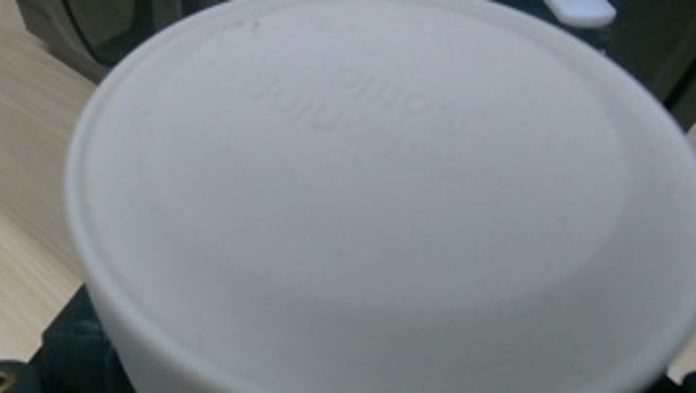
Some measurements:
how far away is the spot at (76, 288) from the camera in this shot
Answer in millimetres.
190 mm
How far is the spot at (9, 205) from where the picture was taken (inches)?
8.4 in
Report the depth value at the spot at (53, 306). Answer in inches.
7.3 in
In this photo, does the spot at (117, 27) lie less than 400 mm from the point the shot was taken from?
yes
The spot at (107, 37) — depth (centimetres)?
20.5 cm
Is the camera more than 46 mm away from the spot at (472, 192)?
yes
